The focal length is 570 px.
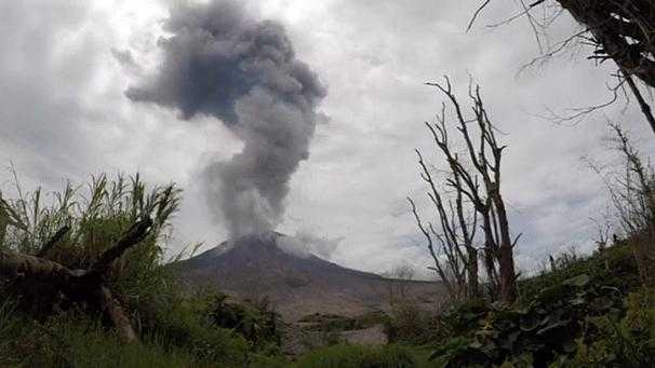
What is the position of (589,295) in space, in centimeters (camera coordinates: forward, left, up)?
(411, -188, -80)

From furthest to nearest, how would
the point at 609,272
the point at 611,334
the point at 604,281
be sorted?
the point at 609,272 > the point at 604,281 > the point at 611,334

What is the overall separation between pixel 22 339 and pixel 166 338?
201 centimetres

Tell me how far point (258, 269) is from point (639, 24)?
2348 inches

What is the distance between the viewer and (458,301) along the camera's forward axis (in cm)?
1559

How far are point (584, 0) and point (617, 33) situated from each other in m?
0.31

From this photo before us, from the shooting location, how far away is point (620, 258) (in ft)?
44.9

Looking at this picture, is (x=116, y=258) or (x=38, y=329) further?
(x=116, y=258)

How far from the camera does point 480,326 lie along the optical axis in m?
4.73

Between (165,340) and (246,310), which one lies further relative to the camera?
(246,310)

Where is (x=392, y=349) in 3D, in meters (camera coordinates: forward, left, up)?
(6.79, -0.78, -1.96)

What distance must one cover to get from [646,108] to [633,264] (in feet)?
25.9

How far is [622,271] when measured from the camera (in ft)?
42.3

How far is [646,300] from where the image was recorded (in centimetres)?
411

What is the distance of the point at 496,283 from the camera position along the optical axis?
12594 millimetres

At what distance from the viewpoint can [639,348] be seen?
3150 millimetres

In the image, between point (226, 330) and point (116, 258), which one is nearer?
point (116, 258)

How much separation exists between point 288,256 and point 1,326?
72902 millimetres

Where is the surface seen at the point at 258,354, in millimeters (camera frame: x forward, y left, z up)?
(6754, 811, -2017)

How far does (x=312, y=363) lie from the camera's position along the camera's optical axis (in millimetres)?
6539

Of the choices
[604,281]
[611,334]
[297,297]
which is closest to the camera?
[611,334]

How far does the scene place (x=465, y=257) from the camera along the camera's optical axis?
53.6ft

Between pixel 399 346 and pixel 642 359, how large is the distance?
4083mm
